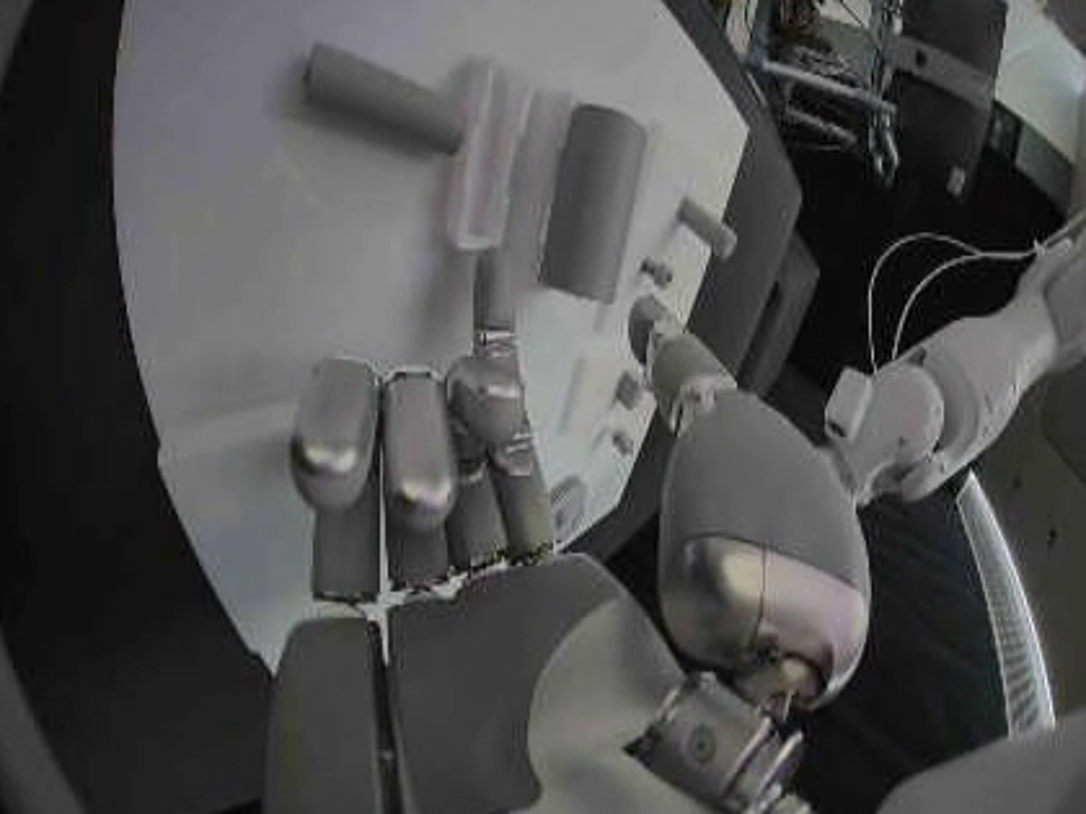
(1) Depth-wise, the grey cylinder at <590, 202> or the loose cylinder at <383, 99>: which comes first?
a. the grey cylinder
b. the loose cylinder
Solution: b.
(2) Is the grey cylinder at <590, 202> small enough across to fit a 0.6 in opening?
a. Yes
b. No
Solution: b.
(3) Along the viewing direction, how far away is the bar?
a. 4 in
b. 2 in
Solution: a.
